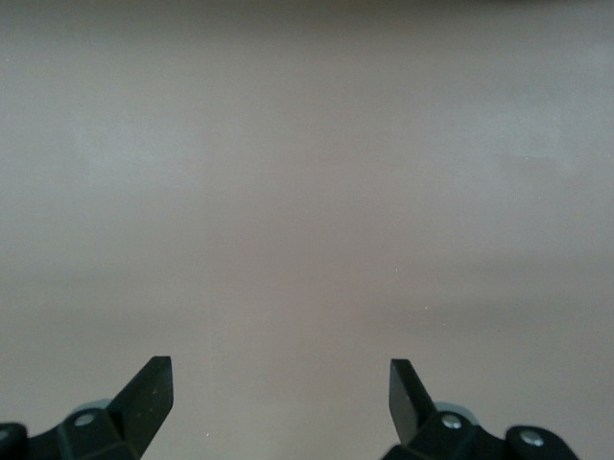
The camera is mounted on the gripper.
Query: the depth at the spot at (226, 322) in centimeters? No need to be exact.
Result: 61 centimetres
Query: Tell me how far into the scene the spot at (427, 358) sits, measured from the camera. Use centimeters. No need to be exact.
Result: 61 centimetres
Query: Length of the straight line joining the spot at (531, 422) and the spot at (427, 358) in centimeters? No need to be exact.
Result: 21 centimetres
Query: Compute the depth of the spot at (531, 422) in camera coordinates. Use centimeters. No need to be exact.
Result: 62 centimetres
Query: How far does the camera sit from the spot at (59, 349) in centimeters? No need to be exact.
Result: 61 centimetres
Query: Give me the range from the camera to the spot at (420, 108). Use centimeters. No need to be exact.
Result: 56 centimetres
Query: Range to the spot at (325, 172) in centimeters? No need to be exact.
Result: 58 centimetres
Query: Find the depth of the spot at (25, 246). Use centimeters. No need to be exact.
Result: 60 centimetres
